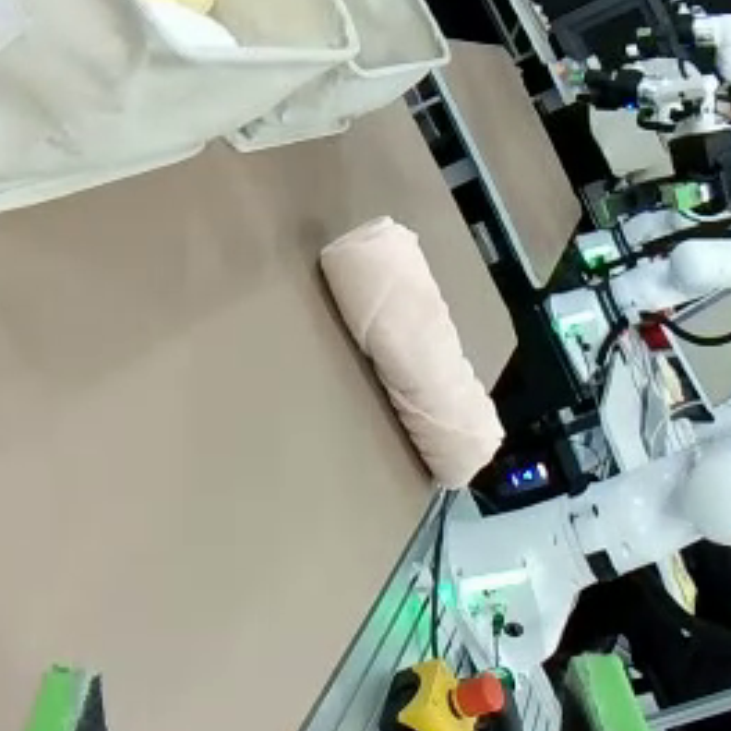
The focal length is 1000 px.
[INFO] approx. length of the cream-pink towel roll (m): 0.220
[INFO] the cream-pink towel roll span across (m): 0.071
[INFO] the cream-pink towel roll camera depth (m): 0.756
